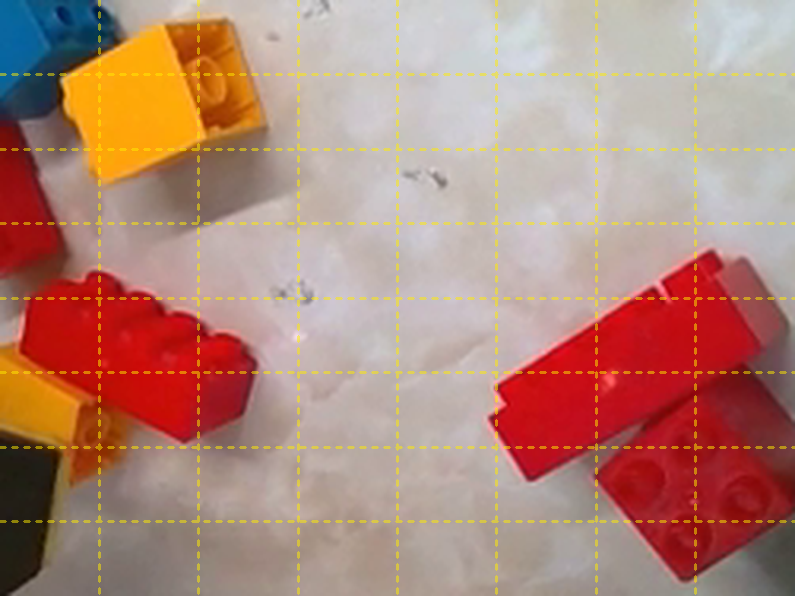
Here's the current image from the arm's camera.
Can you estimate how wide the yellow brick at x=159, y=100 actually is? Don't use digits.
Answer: Thirty-three millimetres
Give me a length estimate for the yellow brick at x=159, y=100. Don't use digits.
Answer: Fifty-one millimetres
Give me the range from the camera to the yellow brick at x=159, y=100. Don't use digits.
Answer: Three hundred twenty-five millimetres
